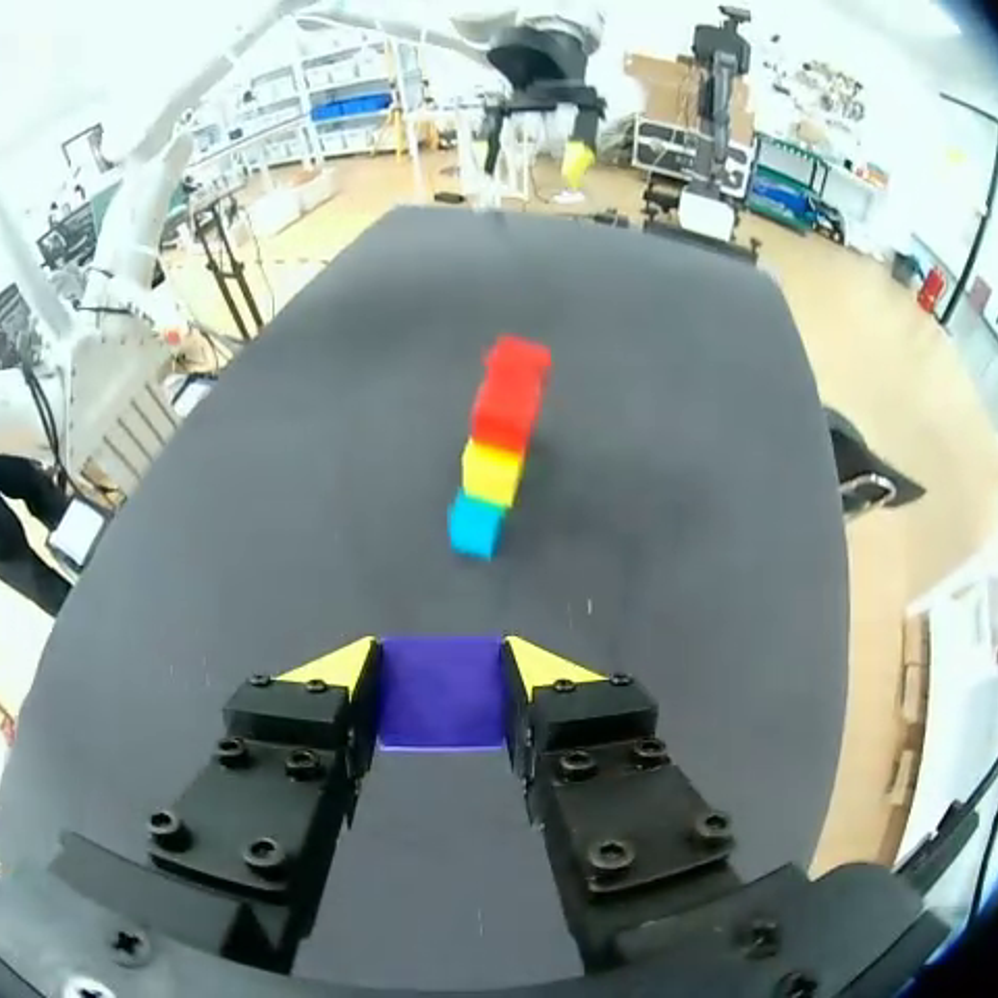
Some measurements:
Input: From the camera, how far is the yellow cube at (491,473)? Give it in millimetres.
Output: 249 mm
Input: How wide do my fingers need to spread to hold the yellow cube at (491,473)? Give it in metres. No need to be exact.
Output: 0.03 m
